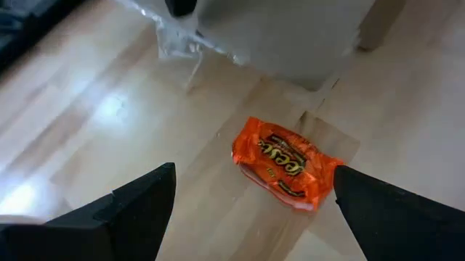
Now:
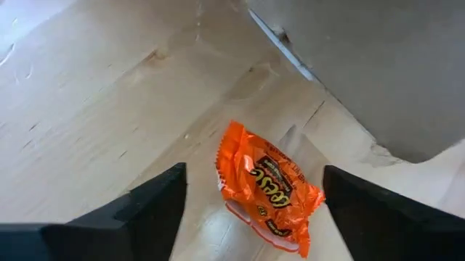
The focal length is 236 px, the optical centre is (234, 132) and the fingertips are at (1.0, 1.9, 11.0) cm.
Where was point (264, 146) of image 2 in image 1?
[273, 127]
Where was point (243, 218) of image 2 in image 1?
[256, 181]
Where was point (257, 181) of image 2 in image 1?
[267, 152]
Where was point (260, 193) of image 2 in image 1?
[269, 160]
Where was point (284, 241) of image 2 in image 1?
[299, 201]
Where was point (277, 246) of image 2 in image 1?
[294, 206]
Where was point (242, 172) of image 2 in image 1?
[251, 146]
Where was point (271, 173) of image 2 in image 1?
[279, 146]
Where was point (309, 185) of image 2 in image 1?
[325, 155]
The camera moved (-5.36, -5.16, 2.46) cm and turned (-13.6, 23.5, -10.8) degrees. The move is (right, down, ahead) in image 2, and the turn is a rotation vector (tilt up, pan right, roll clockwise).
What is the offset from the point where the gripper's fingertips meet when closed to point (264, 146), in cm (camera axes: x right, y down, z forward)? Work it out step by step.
Match in image 1: (273, 127)
Lens distortion: small
Without the rotation = (273, 127) rotated by (13.6, -23.5, 10.8) degrees = (180, 67)
Parallax in x = 180 - 264 = -84 px
Pixels from centre = 180 - 234 = -54 px
Depth = (focal length × move right - pixels from centre × move ahead) / parallax = (236 × (-5.36) - (-54) × 2.46) / (-84) = (-1264.96 - (-132.84)) / (-84) = -1132.12 / (-84) = 13.5 cm
Right of the camera = (x - centre x) × depth / focal length = (264 - 234) × 13.5 / 236 = 1.7 cm
Down from the camera = (y - centre y) × depth / focal length = (146 - 132) × 13.5 / 236 = 0.8 cm
Offset = (right, down, depth) - fingertips = (1.7, 0.8, 13.5) - (1.0, 1.9, 11.0) = (0.7, -1.1, 2.5) cm
Would closing now pinch that exact spot? no
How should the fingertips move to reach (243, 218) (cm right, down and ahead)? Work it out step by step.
Match in image 1: (256, 181)
Lens distortion: small
Without the rotation = (256, 181) rotated by (13.6, -23.5, 10.8) degrees = (153, 119)
Parallax in y = 119 - 218 = -99 px
Pixels from centre = 119 - 132 = -13 px
Depth = (focal length × move down - pixels from centre × move ahead) / parallax = (236 × (-5.16) - (-13) × 2.46) / (-99) = (-1217.76 - (-31.98)) / (-99) = -1185.78 / (-99) = 12.0 cm
Right of the camera = (x - centre x) × depth / focal length = (243 - 234) × 12.0 / 236 = 0.5 cm
Down from the camera = (y - centre y) × depth / focal length = (218 - 132) × 12.0 / 236 = 4.4 cm
Offset = (right, down, depth) - fingertips = (0.5, 4.4, 12.0) - (1.0, 1.9, 11.0) = (-0.5, 2.5, 1.0) cm
Would closing now pinch that exact spot? no
